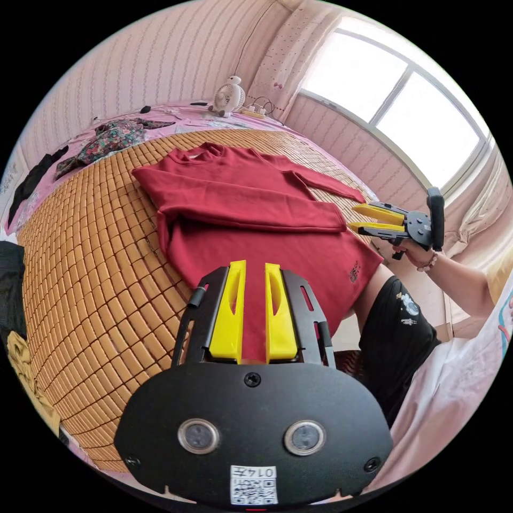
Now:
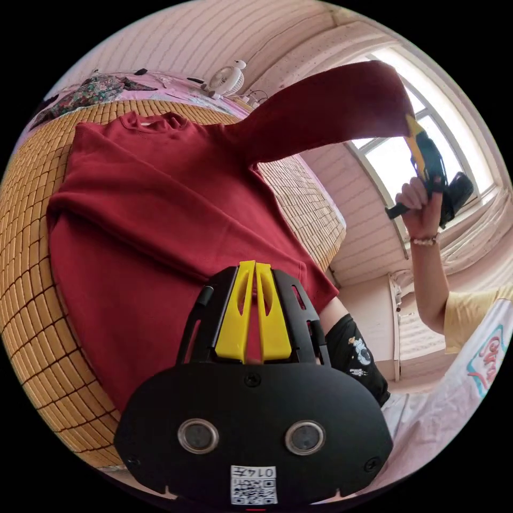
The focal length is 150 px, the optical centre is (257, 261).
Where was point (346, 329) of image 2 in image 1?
[393, 288]
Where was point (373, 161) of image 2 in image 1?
[385, 130]
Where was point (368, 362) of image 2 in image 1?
[416, 312]
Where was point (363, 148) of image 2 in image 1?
[372, 120]
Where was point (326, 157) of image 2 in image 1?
[342, 139]
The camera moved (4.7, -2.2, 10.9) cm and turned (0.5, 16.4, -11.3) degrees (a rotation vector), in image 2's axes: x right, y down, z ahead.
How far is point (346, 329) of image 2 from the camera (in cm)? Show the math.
Match in image 1: (393, 288)
Lens distortion: too large to triangulate
Estimated depth ≈ 30.6 cm
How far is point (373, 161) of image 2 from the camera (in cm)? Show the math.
Match in image 1: (385, 130)
Lens distortion: too large to triangulate
Estimated depth ≈ 111.9 cm
